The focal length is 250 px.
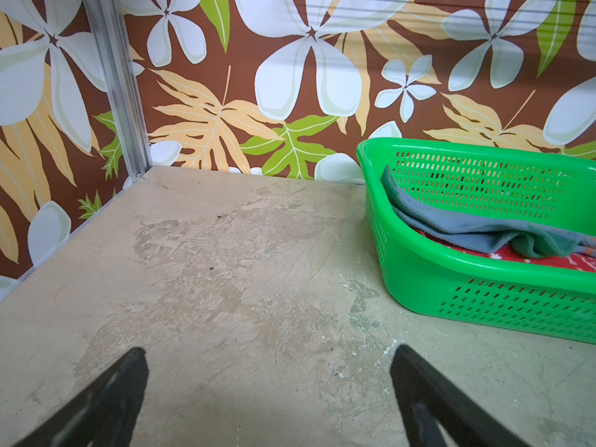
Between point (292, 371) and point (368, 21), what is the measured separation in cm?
45.2

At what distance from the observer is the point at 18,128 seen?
255 millimetres

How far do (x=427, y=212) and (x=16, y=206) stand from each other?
1.524 feet

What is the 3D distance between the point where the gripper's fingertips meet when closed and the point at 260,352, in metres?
0.128

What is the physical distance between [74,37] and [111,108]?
10.5cm

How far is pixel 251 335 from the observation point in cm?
22.0

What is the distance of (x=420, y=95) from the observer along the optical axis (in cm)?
44.6

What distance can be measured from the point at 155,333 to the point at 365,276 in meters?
0.221

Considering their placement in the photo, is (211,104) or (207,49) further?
(211,104)

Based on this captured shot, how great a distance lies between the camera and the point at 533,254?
26.8 cm

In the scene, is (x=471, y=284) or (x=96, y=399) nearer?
(x=96, y=399)

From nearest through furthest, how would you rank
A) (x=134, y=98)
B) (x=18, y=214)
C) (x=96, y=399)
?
(x=96, y=399) → (x=18, y=214) → (x=134, y=98)

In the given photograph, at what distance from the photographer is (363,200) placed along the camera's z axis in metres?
0.438

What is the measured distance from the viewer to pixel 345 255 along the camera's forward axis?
1.054ft

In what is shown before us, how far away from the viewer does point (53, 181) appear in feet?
1.005

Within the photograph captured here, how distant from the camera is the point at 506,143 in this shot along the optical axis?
49.3 cm

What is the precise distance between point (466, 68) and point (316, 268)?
395 mm

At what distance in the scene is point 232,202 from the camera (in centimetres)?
38.5

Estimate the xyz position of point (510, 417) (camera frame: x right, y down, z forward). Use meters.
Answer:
(0.155, 0.134, 0.204)

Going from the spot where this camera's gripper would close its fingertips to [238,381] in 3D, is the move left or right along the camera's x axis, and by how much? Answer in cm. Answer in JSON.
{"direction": "left", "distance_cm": 3.6}

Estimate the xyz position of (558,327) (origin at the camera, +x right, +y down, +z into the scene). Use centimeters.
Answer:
(22.4, 8.4, 24.4)

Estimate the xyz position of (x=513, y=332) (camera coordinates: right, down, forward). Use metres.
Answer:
(0.205, 0.099, 0.266)

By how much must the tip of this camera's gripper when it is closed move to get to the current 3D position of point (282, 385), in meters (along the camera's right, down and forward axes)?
(-0.003, 0.067, 0.098)

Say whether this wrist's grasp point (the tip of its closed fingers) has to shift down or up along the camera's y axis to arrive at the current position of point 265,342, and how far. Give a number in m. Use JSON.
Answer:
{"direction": "down", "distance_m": 0.048}

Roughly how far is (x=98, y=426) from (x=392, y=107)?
50.9 cm

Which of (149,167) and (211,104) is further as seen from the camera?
(149,167)

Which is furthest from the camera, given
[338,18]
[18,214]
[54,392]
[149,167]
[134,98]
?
[149,167]
